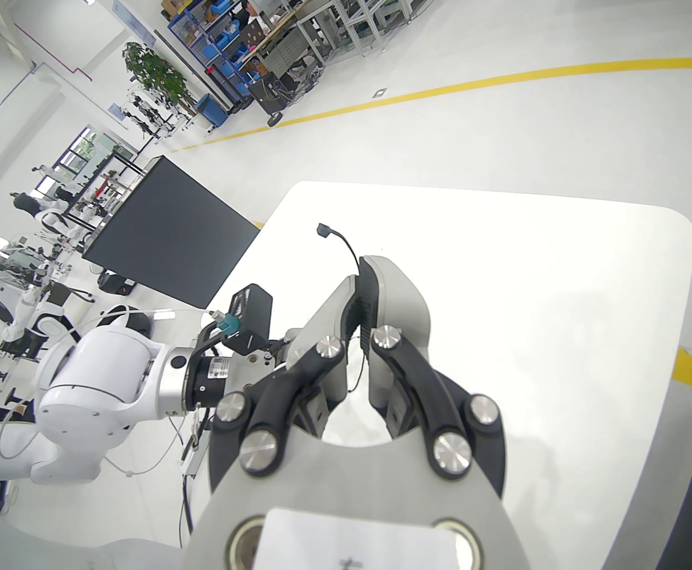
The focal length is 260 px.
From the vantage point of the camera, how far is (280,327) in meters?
0.65

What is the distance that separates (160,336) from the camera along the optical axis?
2.55m

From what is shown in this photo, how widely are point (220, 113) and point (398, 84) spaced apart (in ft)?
17.10

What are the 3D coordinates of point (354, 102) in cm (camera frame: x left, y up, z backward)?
(-11.0, 208.0, -279.4)

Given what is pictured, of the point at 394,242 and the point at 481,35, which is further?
the point at 481,35

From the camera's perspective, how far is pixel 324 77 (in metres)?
3.84

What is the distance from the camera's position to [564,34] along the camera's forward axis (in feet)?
5.06

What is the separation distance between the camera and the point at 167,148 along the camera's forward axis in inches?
235.27

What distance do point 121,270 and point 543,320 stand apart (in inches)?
80.67

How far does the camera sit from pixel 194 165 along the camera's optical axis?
16.652 ft

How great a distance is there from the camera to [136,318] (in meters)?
2.54

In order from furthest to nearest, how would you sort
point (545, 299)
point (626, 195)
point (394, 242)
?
point (626, 195), point (394, 242), point (545, 299)

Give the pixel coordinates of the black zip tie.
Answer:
[324, 230]

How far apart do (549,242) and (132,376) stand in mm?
603

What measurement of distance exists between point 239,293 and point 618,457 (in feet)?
1.48

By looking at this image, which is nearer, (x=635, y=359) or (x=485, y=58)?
(x=635, y=359)

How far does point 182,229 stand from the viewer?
175.0cm

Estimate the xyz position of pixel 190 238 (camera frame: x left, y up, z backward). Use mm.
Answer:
(1089, 337, -1802)
